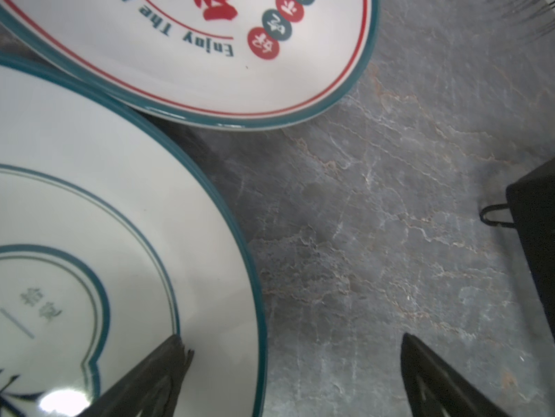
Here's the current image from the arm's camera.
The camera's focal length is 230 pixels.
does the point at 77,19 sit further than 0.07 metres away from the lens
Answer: Yes.
